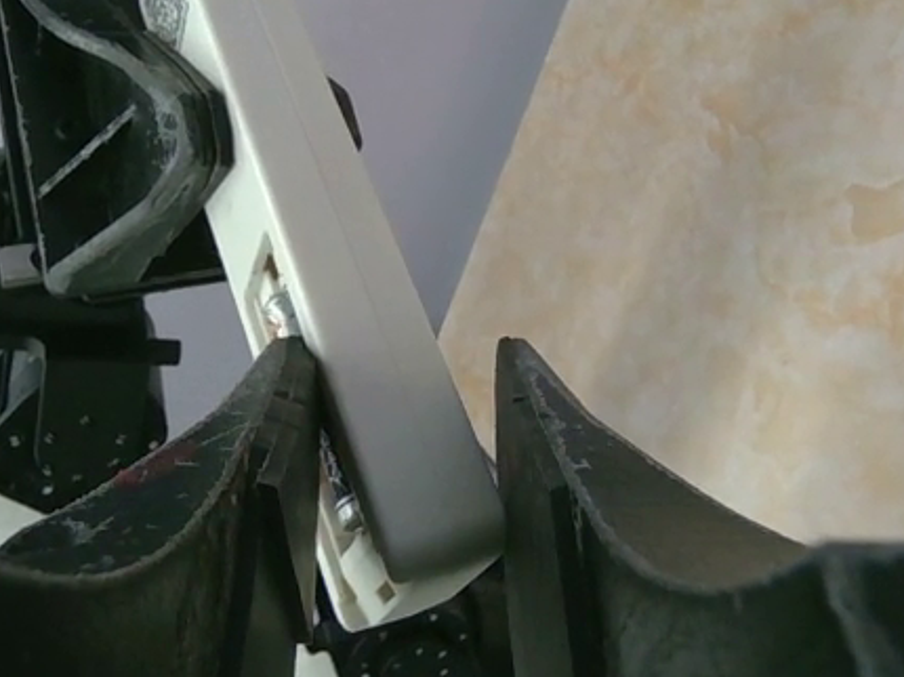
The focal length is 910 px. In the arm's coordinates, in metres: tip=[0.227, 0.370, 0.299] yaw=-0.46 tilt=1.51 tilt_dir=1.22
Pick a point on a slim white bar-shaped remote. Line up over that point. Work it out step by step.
Slim white bar-shaped remote: pixel (301, 232)
Spot straight below the gripper: (411, 354)
Gap right in the picture ≈ 0.001 m
Gap up in the picture ≈ 0.016 m
Picture right, in the arm's axes = (cos(yaw), sin(yaw)) = (cos(-0.46), sin(-0.46)) = (0.896, -0.444)
Picture up, in the arm's axes = (-sin(yaw), cos(yaw)) = (0.444, 0.896)
Move = gap right × picture right + gap up × picture up = 0.001 × (0.896, -0.444) + 0.016 × (0.444, 0.896) = (0.008, 0.014) m
Goal = tip + move = (0.227, 0.370) + (0.008, 0.014) = (0.235, 0.384) m
Distance to move = √(0.008² + 0.014²) = 0.016 m
Lined up already (within 0.02 m)? 0.016 < 0.02, so yes
